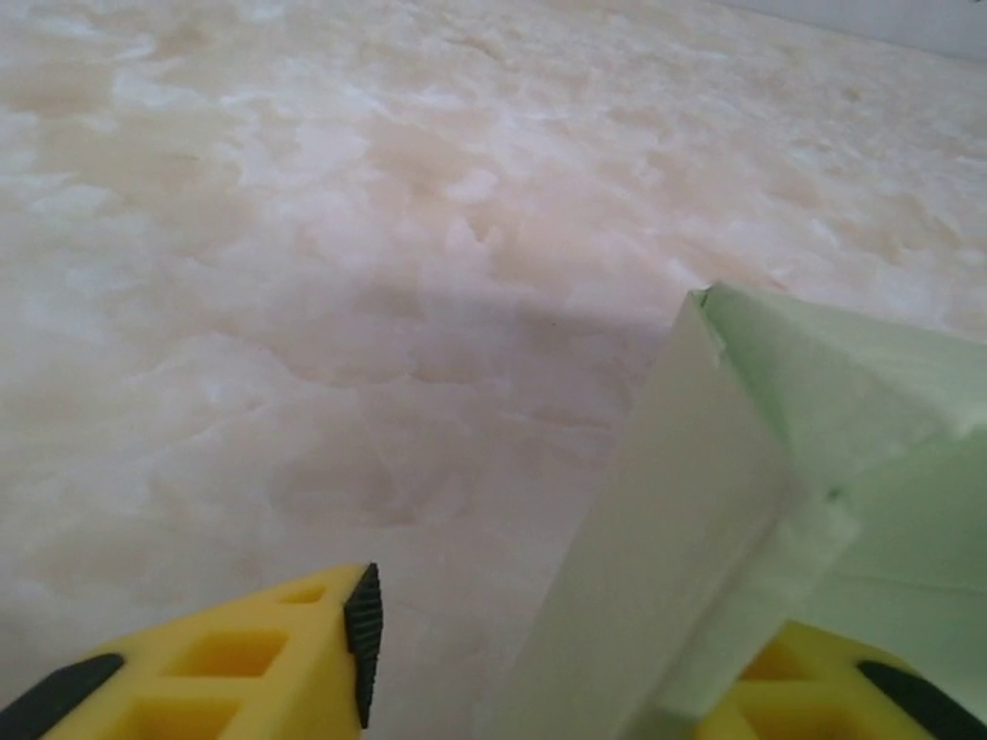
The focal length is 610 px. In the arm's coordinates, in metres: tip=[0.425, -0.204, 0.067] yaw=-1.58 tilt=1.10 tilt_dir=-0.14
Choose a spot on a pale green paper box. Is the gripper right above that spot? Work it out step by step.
Pale green paper box: pixel (799, 461)
Going straight down, the gripper lands at: (429, 664)
Error right in the picture: about 0.013 m
Error up in the picture: about -0.004 m
Picture right, in the arm's axes = (cos(yaw), sin(yaw)) = (cos(-1.58), sin(-1.58)) = (-0.009, -1.000)
Picture up, in the arm's axes = (-sin(yaw), cos(yaw)) = (1.000, -0.009)
Move = error right * picture right + error up * picture up = 0.013 * (-0.009, -1.000) + (-0.004) * (1.000, -0.009) = (-0.004, -0.013) m
Target = tip + move = (0.425, -0.204) + (-0.004, -0.013) = (0.421, -0.217) m
Distance to move = sqrt((-0.004)^2 + (-0.013)^2) = 0.014 m
Lined up (within 0.02 m)? 0.014 < 0.02, so yes
